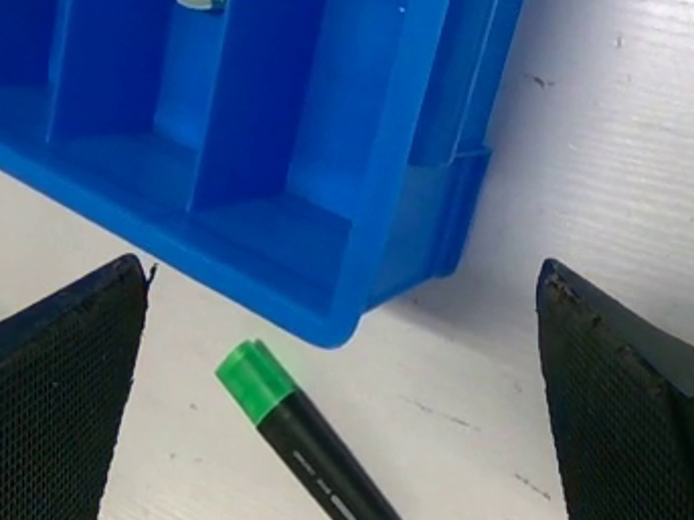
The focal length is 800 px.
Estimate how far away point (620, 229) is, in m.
0.275
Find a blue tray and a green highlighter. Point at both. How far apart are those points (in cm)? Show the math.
Blue tray: at (284, 144), depth: about 33.2 cm
Green highlighter: at (288, 421), depth: about 34.7 cm
Gap in the image plane: about 12.0 cm
Depth gap = 34.7 - 33.2 = 1.5 cm
Total distance = sqrt(gap in the image plane^2 + depth gap^2) = sqrt(12.0^2 + 1.5^2) = 12.1 cm
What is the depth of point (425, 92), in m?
0.217
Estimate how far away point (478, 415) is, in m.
0.313
